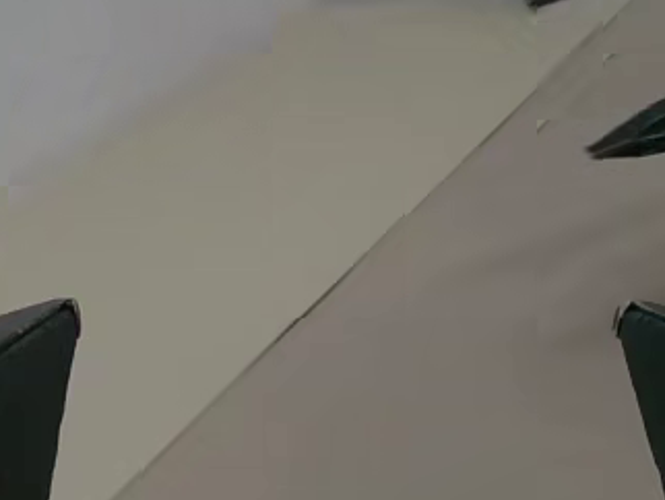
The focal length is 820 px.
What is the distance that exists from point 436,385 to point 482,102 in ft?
1.009

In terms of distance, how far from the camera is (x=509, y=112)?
57.7 cm

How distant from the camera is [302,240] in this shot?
0.489 meters

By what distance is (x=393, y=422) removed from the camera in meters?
0.334

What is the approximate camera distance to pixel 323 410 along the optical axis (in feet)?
1.155

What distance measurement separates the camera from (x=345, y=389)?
0.360 metres

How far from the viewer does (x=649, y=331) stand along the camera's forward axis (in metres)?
0.101

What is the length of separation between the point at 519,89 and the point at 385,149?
4.47 inches

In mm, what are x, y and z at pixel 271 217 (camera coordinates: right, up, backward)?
(-40, 20, -526)

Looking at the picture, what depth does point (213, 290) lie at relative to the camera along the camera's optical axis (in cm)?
46.6

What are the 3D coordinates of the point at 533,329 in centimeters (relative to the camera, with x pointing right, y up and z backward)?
(8.7, -3.5, -36.3)

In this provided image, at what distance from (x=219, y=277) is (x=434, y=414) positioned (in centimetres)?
18.7

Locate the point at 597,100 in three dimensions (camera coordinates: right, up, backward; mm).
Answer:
(174, 99, -559)

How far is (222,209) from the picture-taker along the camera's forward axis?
21.78 inches

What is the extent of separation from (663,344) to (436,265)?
33.5cm

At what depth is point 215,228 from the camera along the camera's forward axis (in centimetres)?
53.1
